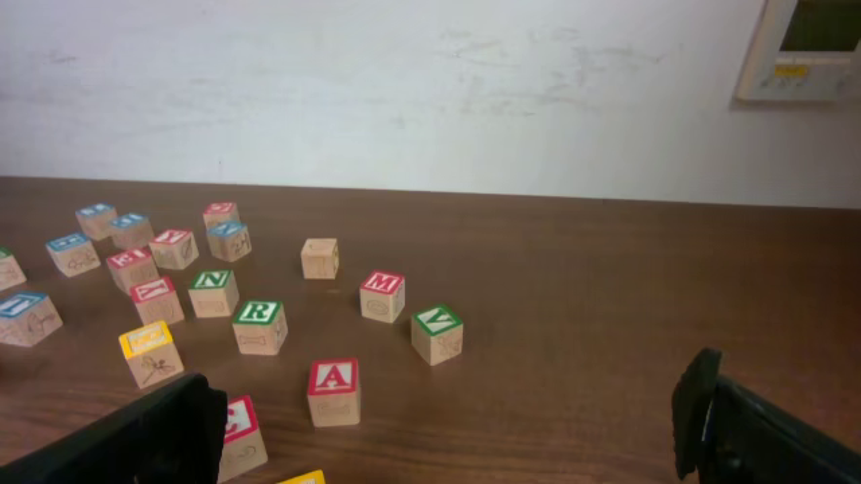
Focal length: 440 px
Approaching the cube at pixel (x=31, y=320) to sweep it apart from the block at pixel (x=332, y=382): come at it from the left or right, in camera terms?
Right
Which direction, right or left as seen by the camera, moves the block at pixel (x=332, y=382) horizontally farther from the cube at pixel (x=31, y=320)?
Right
